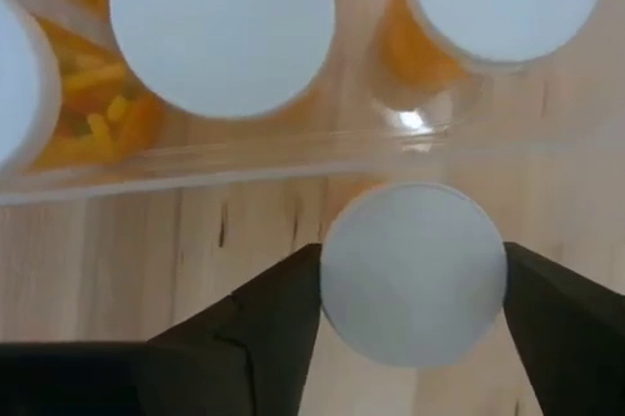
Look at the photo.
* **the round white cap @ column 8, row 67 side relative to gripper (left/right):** left
